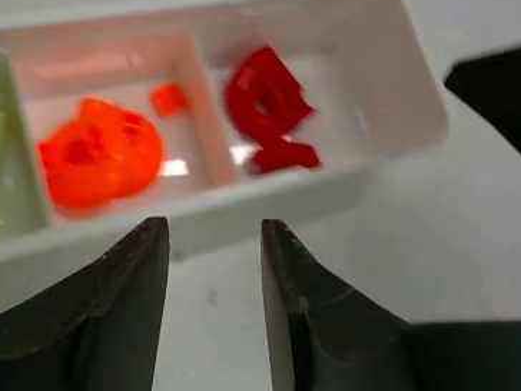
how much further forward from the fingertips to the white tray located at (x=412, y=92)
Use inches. 5.7 inches
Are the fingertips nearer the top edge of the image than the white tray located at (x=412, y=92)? no
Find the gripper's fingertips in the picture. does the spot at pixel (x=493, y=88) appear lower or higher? higher
